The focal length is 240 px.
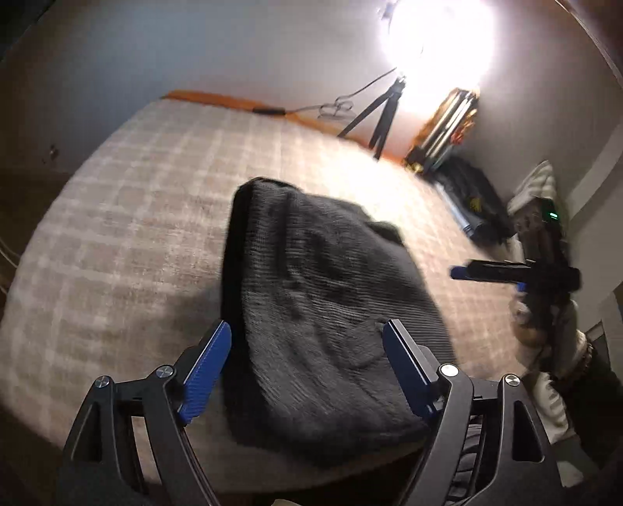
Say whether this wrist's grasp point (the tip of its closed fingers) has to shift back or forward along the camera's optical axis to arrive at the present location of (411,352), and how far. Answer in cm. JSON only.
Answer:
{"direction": "back", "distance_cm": 4.7}

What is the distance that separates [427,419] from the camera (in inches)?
2.29

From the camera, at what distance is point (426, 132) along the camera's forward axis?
529mm

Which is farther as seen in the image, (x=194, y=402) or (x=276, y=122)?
(x=276, y=122)

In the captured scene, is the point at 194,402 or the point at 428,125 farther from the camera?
the point at 428,125

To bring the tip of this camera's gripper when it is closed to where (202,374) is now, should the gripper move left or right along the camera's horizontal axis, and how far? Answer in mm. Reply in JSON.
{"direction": "left", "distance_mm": 39}

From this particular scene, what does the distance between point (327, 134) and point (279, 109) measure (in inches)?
4.60

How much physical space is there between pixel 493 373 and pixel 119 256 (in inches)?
19.99

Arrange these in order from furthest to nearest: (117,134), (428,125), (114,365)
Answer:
(428,125), (117,134), (114,365)

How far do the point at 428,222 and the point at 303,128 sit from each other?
1.032 ft

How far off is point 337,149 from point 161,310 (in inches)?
16.67

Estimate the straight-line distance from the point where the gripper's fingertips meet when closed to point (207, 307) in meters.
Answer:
0.09

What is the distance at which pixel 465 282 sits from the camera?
0.37 m

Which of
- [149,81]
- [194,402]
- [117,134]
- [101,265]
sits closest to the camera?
[194,402]

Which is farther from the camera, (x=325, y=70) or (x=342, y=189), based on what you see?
(x=325, y=70)

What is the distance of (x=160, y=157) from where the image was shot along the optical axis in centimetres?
24.8

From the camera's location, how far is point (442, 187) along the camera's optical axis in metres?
0.57

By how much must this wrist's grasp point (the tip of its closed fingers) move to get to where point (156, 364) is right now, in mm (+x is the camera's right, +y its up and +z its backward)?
(-104, -39, 0)

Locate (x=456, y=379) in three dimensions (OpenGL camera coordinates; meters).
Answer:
(0.050, -0.041, -0.062)

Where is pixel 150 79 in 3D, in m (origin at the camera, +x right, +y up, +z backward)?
(-0.367, 0.414, -0.355)

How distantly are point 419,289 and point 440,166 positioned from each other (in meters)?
0.52

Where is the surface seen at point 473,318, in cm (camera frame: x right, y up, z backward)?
(27.1, -10.1, -31.6)

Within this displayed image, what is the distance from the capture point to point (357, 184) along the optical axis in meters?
0.38

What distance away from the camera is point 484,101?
43.5cm

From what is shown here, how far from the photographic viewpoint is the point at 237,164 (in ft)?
0.96

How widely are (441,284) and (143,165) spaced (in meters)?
0.45

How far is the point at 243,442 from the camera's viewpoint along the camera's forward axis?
0.401ft
